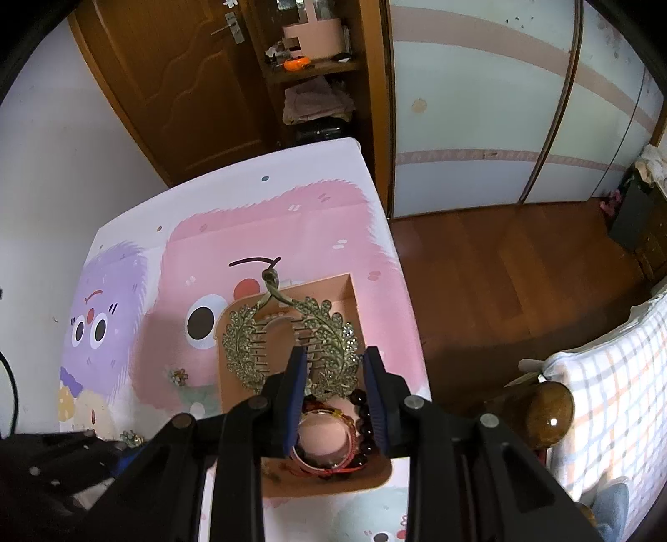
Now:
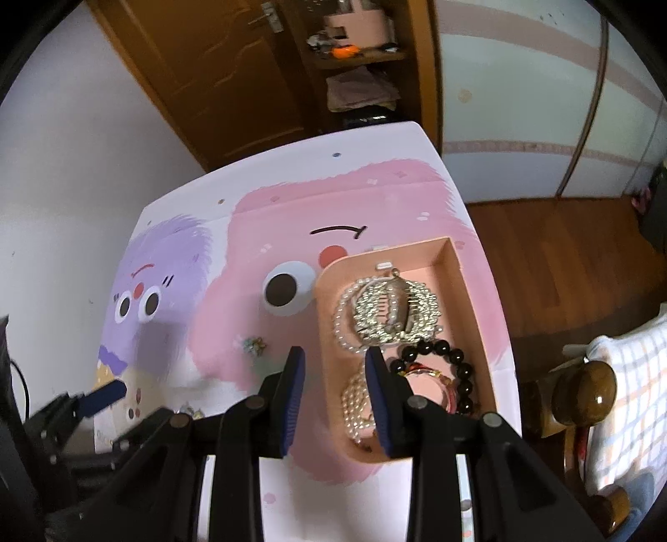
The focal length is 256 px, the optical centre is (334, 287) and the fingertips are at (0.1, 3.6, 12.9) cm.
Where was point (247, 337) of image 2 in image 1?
[172, 368]
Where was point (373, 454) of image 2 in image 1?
[282, 484]
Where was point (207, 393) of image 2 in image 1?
[145, 418]
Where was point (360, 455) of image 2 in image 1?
[270, 485]
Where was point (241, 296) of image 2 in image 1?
[169, 327]
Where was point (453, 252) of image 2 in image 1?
[352, 290]
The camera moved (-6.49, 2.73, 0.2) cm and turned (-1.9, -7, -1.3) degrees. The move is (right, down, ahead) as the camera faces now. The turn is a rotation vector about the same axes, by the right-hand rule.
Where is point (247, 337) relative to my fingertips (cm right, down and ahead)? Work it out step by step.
Match in image 1: (172, 368)
Lens distortion: too large to triangulate
Estimated depth: about 27.6 cm
Right of the camera: about -9.9 cm
Down from the camera: about 5.8 cm
From the fingertips = (right, down, depth) - fingertips = (-9.9, 5.8, 27.6) - (0.1, 3.6, 12.9) = (-10.0, 2.2, 14.7) cm
Would closing now pinch that exact spot? no
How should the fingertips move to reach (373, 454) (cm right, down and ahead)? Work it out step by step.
Match in image 1: (282, 484)
Lens distortion: too large to triangulate
Estimated depth: about 18.1 cm
Right of the camera: about 3.3 cm
Down from the camera: about 14.2 cm
From the fingertips = (right, down, depth) - fingertips = (3.3, 14.2, 18.1) - (0.1, 3.6, 12.9) = (3.2, 10.6, 5.2) cm
Would closing now pinch that exact spot? no
